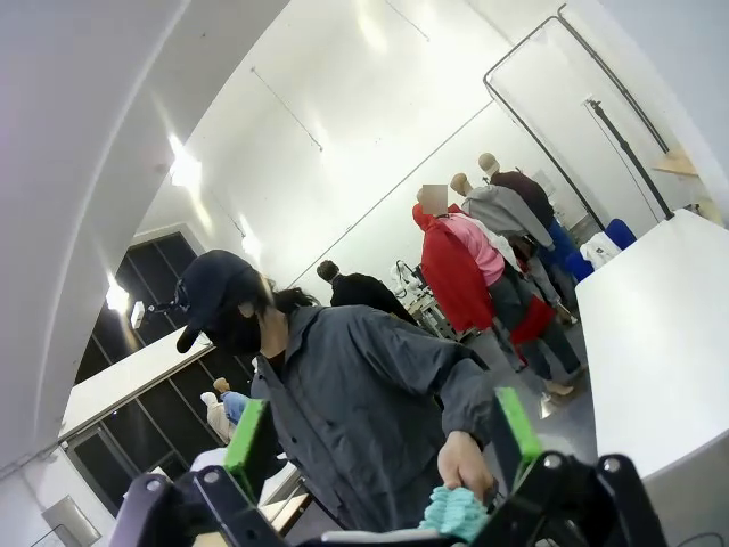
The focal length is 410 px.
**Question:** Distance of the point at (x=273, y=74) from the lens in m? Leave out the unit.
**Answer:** 5.34

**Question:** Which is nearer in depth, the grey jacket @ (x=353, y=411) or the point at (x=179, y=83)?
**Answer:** grey jacket @ (x=353, y=411)

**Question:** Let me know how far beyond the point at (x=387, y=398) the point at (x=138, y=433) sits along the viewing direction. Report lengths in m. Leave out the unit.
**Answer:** 5.38

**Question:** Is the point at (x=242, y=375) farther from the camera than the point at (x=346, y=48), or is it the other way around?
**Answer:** point at (x=242, y=375)

